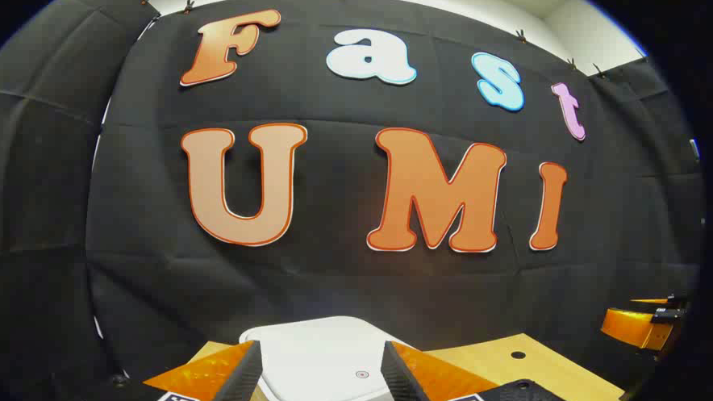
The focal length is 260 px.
Query: What's the camera depth reading for the surface at x=174, y=339? In centimetres, please. Answer in JSON.
Result: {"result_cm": 56.8}
Query: Quick one: depth of the surface at x=464, y=256? In centimetres, please. Answer in JSON.
Result: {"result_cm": 66.5}
Query: Tell me the distance between the camera and the surface at x=225, y=236. In centimetres, please. Answer in JSON.
Result: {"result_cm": 58.6}
Query: Compute the depth of the surface at x=118, y=127 in camera coordinates. In centimetres, please. Answer in JSON.
Result: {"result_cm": 48.2}
Query: Tell me how far it is between the surface at x=174, y=339 and the surface at x=464, y=256. In centimetres, please. Answer in JSON.
Result: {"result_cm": 95.0}
Query: Estimate the real-world distance between the surface at x=404, y=208 and the surface at x=404, y=281. In centimetres, please. Answer in JSON.
Result: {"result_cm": 22.2}
